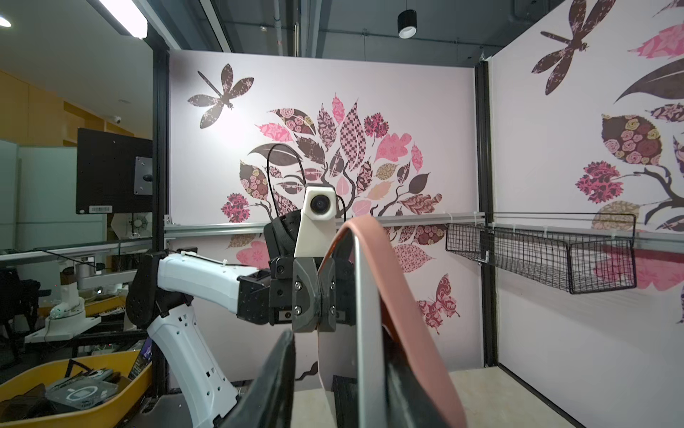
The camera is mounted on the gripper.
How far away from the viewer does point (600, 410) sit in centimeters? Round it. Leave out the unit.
54
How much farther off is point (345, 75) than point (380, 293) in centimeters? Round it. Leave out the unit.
72
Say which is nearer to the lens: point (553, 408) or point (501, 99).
point (553, 408)
